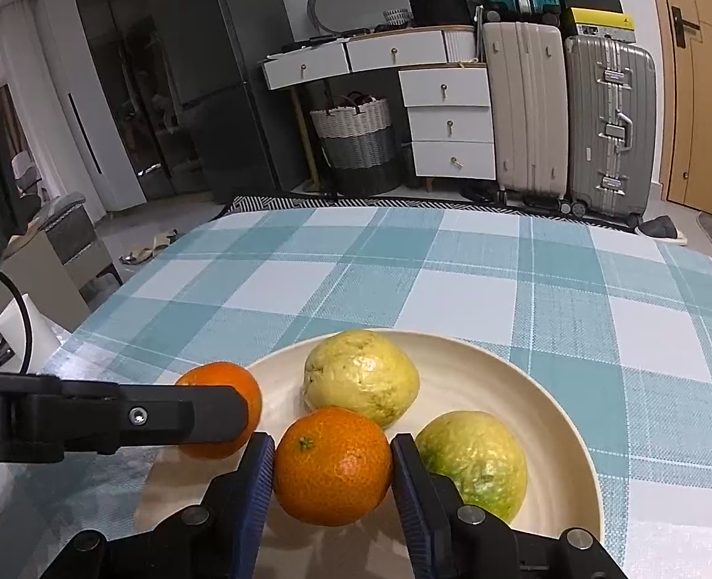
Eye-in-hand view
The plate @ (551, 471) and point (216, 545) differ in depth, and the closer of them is point (216, 545).
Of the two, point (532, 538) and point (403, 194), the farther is point (403, 194).
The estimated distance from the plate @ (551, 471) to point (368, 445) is 9 cm.
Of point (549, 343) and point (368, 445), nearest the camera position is point (368, 445).
